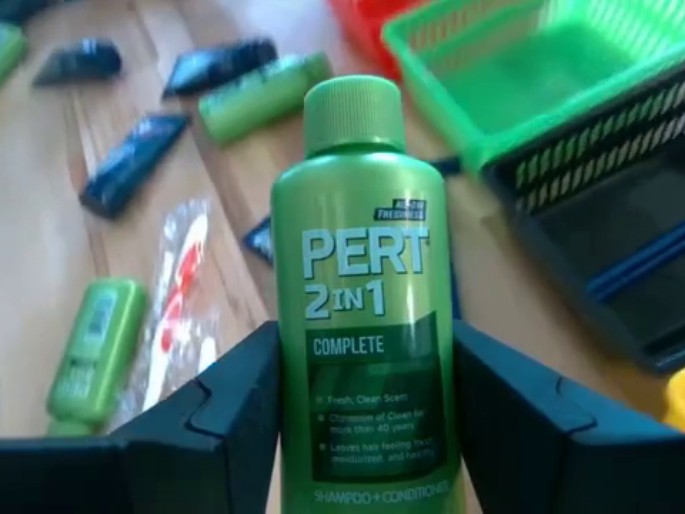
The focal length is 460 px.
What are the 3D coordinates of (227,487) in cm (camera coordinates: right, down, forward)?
(-1.5, 3.0, 6.0)

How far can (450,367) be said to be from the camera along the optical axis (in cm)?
8.9

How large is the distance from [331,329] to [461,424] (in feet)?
0.113

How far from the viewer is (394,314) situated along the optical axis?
0.080 meters

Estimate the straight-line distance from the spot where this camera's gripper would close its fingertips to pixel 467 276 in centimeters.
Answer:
15.0

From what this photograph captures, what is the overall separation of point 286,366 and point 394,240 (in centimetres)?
3.0

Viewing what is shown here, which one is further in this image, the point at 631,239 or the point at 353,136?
the point at 631,239

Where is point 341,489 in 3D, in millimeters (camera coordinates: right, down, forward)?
(0, 39, 77)

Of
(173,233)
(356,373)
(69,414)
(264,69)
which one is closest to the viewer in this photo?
(356,373)

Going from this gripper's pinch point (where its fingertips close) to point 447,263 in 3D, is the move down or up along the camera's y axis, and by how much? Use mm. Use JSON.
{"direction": "up", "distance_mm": 18}

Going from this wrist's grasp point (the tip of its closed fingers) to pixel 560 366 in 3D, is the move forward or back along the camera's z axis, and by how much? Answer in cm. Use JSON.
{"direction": "forward", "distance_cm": 10.7}

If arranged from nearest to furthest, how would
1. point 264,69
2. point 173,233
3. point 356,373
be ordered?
point 356,373
point 173,233
point 264,69

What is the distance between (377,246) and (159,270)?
0.237 meters

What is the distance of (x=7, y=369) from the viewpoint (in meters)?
0.282

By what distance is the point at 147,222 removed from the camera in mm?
314

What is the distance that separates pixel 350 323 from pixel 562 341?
178mm

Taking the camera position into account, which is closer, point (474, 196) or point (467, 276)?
point (467, 276)

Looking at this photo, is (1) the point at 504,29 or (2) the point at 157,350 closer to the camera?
(2) the point at 157,350

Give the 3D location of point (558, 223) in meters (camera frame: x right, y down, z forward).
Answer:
(0.114, -0.018, 0.249)

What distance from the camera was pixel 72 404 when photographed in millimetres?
234

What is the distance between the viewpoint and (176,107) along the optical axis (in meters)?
0.365

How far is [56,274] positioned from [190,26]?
0.826ft

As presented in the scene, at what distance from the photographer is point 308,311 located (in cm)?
8.1

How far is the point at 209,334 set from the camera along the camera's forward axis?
262 millimetres

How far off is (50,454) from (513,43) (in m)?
0.345

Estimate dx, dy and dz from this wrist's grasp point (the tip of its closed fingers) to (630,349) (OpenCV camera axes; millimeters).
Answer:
(100, 15, 65)

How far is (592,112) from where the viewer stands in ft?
0.710
